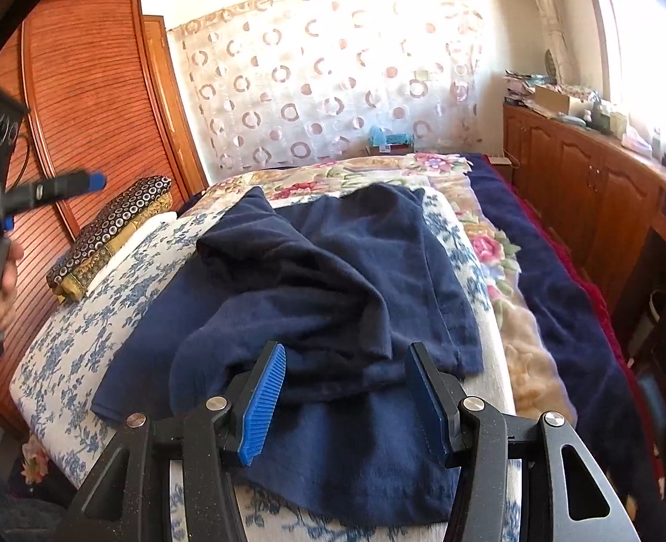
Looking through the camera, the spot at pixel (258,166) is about 2.17 m away.
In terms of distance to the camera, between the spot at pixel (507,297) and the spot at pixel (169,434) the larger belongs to the spot at pixel (507,297).
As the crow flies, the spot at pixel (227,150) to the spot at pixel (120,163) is 1.32 m.
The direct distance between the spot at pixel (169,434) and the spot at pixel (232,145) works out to 2.41 m.
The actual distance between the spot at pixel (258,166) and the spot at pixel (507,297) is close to 2.12 m.
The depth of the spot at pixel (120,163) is 0.91 m.
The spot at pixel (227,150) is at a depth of 2.12 m.
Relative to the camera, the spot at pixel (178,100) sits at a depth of 1.77 m.
